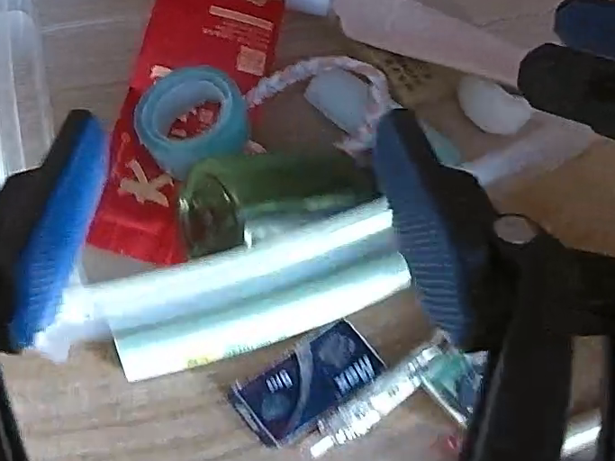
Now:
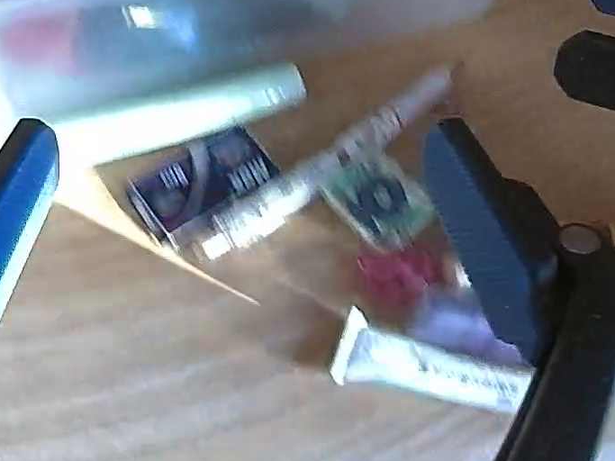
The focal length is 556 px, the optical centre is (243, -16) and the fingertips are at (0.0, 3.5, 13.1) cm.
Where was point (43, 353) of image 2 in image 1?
out of view
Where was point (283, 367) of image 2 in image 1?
out of view
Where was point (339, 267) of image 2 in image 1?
[432, 447]
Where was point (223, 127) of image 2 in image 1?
[327, 322]
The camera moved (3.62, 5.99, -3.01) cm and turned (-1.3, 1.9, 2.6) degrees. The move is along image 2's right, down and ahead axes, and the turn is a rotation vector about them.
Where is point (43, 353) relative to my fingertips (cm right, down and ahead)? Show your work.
Match in image 1: out of view, so can't triangulate
Depth by eye ~ 13.4 cm
Right of the camera ~ -6.1 cm
Down from the camera ~ 11.3 cm
From the fingertips = (right, down, depth) - fingertips = (-6.1, 11.3, 13.4) - (0.0, 3.5, 13.1) = (-6.1, 7.8, 0.3) cm
Between the fingers? no
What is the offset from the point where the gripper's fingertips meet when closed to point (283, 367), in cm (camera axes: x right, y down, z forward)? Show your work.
Match in image 1: out of view, so can't triangulate
Depth by eye ~ 14.4 cm
Right of the camera ~ 1.2 cm
Down from the camera ~ 12.1 cm
From the fingertips = (right, down, depth) - fingertips = (1.2, 12.1, 14.4) - (0.0, 3.5, 13.1) = (1.2, 8.6, 1.3) cm
Between the fingers? no
